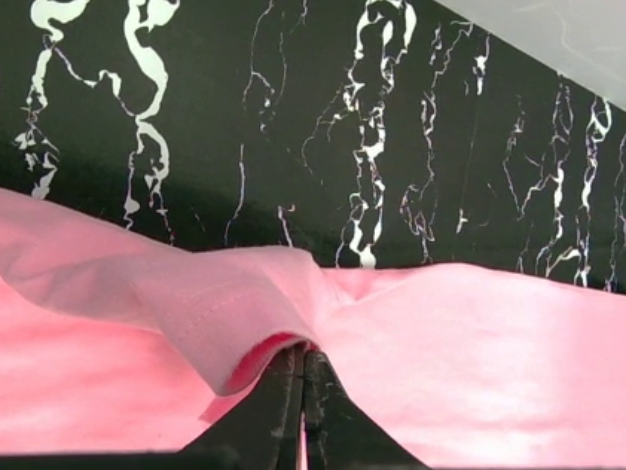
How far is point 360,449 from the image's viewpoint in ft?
0.264

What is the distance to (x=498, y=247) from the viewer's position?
40.5cm

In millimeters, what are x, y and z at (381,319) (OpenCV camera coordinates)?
(42, 51, 350)

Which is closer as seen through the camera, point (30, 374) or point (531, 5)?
point (30, 374)

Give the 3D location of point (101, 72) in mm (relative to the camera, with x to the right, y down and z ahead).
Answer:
(-99, -76, 278)

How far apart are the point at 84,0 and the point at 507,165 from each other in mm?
284

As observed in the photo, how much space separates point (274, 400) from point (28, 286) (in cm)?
17.0

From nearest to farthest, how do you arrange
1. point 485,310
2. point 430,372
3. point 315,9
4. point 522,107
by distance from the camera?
point 315,9 < point 430,372 < point 485,310 < point 522,107

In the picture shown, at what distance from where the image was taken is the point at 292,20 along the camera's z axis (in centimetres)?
33.0

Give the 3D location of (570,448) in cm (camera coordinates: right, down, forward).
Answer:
(20.1, 16.7, 43.7)

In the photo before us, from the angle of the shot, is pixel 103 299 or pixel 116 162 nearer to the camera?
pixel 103 299

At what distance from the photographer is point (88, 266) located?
0.738 feet

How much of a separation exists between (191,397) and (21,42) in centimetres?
18.2

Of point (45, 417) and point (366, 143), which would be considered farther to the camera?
point (366, 143)

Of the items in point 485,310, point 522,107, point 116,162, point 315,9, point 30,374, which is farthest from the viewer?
point 522,107

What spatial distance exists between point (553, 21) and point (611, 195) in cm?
16.3

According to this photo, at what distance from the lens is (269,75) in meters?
0.322

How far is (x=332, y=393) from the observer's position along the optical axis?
4.22 inches

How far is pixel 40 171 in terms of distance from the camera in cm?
26.3

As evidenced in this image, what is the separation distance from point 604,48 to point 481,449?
0.938ft

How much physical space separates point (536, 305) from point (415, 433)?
13.7cm

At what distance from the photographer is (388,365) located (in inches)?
13.83

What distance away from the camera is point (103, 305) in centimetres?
22.3
